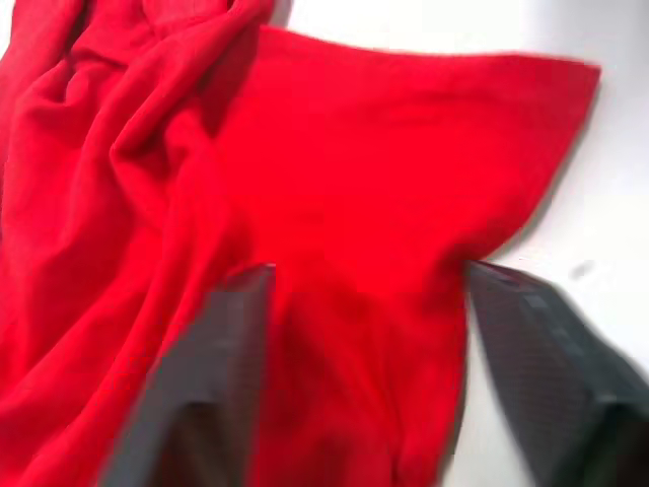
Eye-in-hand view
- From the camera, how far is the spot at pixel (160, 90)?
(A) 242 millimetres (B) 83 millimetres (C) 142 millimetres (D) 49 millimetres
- (C)
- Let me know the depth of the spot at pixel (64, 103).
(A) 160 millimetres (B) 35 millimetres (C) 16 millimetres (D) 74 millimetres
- (A)
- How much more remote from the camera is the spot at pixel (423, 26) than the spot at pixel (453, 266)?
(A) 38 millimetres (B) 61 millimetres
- (A)
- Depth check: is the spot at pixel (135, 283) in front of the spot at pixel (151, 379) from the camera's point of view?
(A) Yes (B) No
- (B)
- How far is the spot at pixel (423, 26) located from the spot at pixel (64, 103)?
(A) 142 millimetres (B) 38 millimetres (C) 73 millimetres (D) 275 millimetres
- (A)
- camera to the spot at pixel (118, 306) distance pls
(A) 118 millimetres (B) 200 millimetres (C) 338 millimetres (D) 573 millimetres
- (A)
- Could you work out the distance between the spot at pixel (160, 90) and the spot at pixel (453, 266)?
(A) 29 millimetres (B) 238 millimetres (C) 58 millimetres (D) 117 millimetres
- (D)
